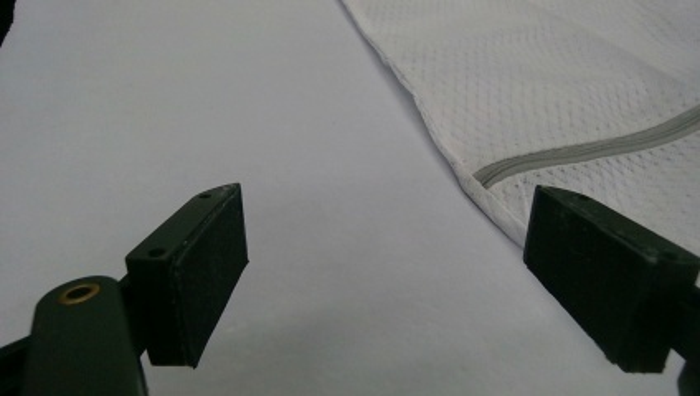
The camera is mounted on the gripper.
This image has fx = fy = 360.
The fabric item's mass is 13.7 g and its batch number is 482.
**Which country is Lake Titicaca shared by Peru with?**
Peru shares Lake Titicaca with Bolivia.

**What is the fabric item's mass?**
13.7 g

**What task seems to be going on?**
Possibly reaching for a zippered mesh bag

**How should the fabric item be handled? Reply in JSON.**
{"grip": "pinch a fold or edge", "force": "gentle", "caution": "avoid snagging the fabric"}

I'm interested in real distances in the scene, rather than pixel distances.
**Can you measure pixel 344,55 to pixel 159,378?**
22.5 centimeters

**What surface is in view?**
A plain, pale white surface

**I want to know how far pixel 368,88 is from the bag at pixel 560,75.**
13.7 centimeters

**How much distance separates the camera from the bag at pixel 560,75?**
25.0 centimeters

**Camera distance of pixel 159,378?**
12.6 centimeters

